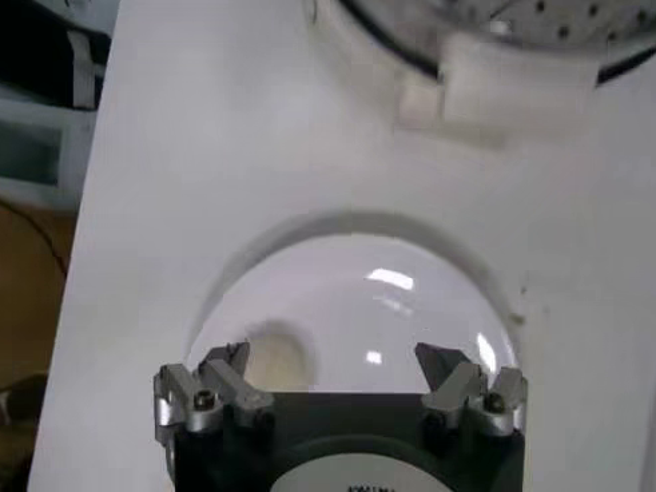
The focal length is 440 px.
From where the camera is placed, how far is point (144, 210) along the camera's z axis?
0.42 meters

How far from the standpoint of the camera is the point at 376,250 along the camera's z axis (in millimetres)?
406

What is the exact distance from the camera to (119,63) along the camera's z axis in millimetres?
420

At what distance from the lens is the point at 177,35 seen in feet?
1.39

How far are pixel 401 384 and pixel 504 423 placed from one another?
0.955 feet

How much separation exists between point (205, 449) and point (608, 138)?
18.84 inches

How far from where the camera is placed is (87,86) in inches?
34.87

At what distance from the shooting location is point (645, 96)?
17.68 inches

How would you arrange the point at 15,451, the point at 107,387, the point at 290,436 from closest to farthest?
the point at 290,436 → the point at 107,387 → the point at 15,451

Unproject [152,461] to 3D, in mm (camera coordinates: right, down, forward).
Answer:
(-170, 209, 416)

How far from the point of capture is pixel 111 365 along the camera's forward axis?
41.5 centimetres

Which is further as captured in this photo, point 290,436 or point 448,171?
point 448,171

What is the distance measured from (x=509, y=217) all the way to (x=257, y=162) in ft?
0.84

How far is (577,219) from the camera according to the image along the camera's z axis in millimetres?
444

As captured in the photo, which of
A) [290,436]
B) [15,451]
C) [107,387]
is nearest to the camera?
[290,436]

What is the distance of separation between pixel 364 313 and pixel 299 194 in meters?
0.13

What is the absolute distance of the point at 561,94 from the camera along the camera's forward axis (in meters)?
0.24

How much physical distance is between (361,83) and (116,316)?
0.33m

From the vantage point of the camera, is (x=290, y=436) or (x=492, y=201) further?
(x=492, y=201)

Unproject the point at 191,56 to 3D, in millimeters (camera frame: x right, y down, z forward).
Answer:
(-134, -186, 425)

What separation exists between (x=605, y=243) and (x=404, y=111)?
27.9 cm

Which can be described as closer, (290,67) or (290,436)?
(290,436)

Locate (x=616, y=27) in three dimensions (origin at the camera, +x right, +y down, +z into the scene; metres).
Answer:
(0.193, -0.146, 0.297)
